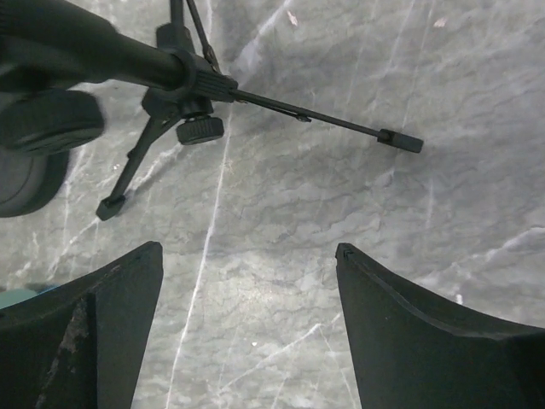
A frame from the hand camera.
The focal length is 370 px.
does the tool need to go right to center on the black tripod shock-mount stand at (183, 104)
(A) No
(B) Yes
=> (A) No
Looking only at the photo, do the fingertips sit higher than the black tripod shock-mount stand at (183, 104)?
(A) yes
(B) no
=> (B) no
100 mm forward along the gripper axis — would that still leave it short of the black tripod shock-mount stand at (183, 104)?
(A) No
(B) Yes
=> (A) No
